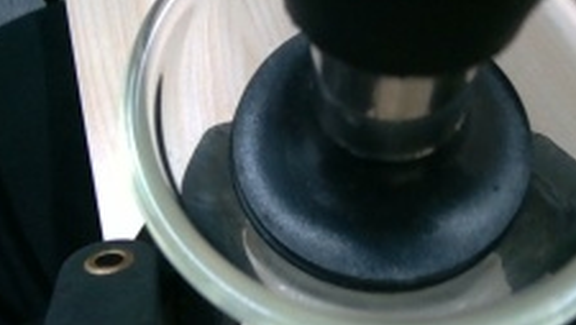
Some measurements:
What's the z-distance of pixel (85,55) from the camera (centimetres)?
23.8 cm.

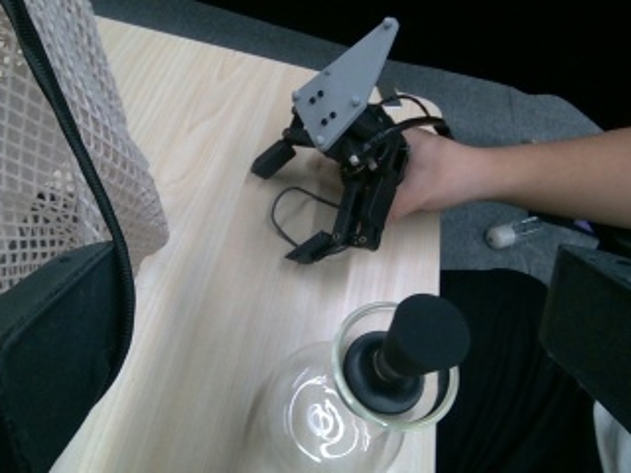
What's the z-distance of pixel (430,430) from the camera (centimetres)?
31.4 cm.

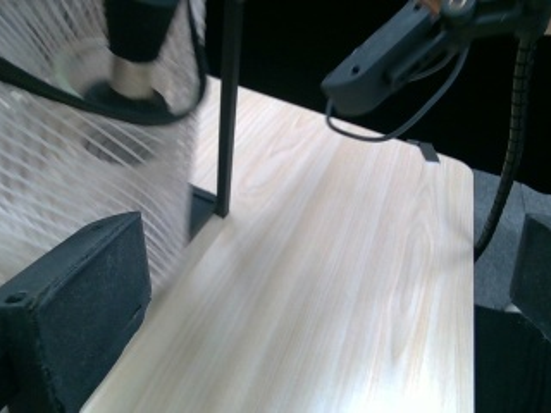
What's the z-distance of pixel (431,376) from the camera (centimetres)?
29.4 cm.

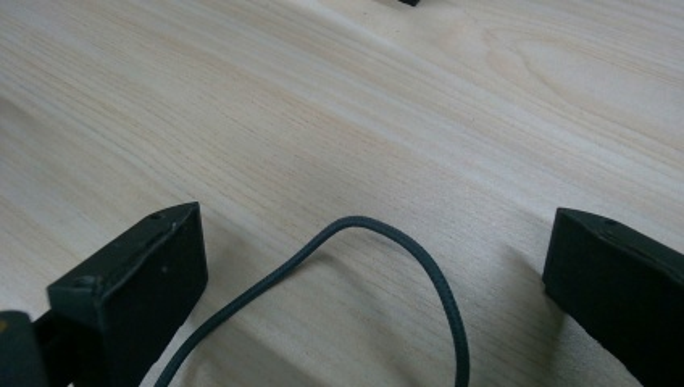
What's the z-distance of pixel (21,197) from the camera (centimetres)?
11.0 cm.

